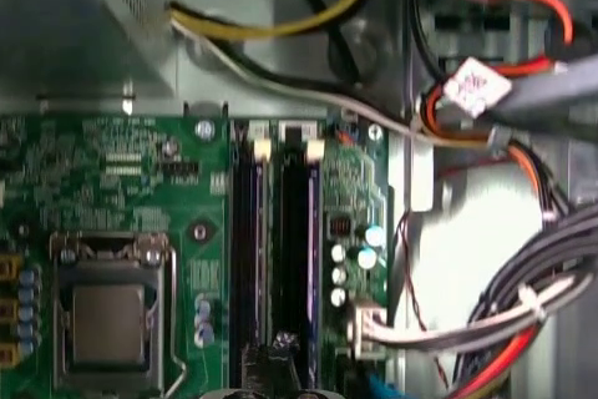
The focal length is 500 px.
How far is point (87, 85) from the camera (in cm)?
19.0
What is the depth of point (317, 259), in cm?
18.9
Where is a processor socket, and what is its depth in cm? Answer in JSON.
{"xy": [110, 321], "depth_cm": 20.5}
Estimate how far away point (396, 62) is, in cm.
22.2
